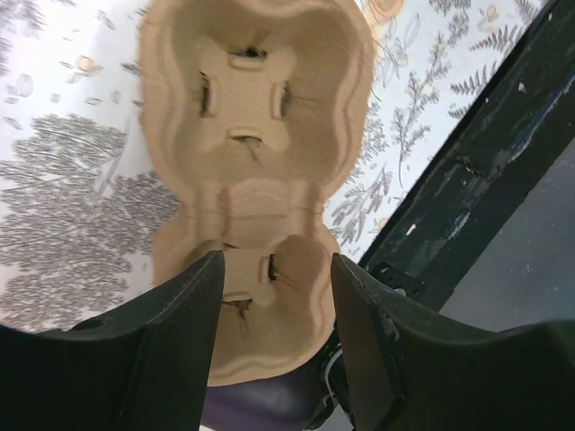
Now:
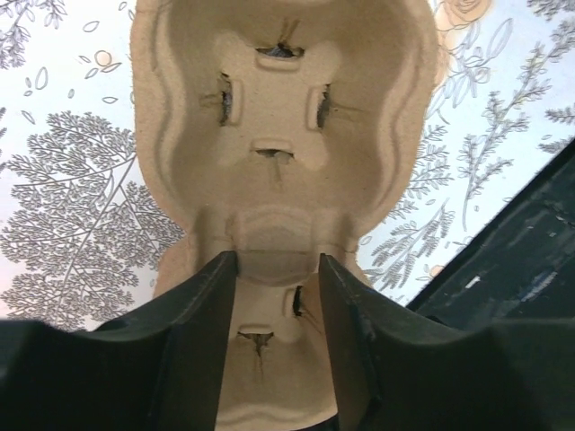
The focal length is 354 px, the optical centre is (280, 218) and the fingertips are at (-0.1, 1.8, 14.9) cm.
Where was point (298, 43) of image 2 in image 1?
[265, 48]
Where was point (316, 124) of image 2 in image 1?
[280, 113]
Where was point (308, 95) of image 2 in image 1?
[272, 90]
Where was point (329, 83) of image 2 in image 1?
[288, 79]
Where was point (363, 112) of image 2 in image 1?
[320, 101]
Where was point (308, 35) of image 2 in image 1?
[272, 41]
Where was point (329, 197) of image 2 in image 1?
[296, 172]
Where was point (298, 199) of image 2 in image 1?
[274, 173]
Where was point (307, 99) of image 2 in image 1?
[271, 93]
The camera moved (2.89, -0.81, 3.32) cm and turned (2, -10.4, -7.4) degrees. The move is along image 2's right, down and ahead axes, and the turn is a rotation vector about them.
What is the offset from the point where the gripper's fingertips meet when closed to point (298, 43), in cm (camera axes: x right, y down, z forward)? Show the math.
Match in image 1: (265, 48)
Lens distortion: small
Corrected for the turn = (265, 48) rotated by (-2, 10.4, 7.4) degrees = (350, 64)
Shift in x = 350 - 298 = 52 px
Pixels from centre = 350 - 280 = 70 px
Depth = (focal length * move right - pixels from centre * move ahead) / shift = (354 * 2.89 - 70 * 3.32) / 52 = (1023.06 - 232.4) / 52 = 790.66 / 52 = 15.2 cm
Right of the camera = (x - centre x) * depth / focal length = (298 - 280) * 15.2 / 354 = 0.8 cm
Down from the camera = (y - centre y) * depth / focal length = (43 - 218) * 15.2 / 354 = -7.5 cm
From the fingertips = (right, down, depth) - fingertips = (0.8, -7.5, 15.2) - (-0.1, 1.8, 14.9) = (0.9, -9.3, 0.3) cm
Between the fingers? no
